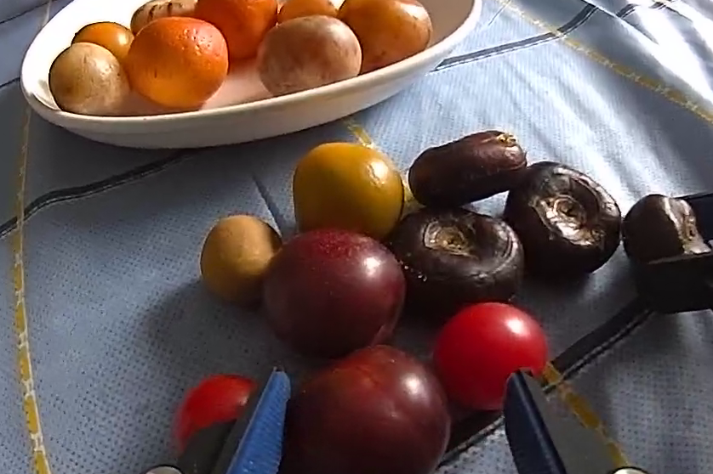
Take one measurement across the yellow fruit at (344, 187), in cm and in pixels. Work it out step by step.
Real size ~ 3.7 cm
Opposite edges: (292, 182), (407, 195)
Apparent size = sqrt((407 - 292)**2 + (195 - 182)**2) = 116 px
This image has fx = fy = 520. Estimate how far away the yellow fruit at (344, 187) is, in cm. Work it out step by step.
Distance from the camera = focal length * real size / apparent size = 520 * 3.7 / 116 = 16.6 cm
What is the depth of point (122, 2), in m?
0.29
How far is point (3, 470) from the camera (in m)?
0.12
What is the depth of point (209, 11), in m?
0.22
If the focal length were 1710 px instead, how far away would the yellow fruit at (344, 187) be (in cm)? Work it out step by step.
Distance from the camera = focal length * real size / apparent size = 1710 * 3.7 / 116 = 54.5 cm
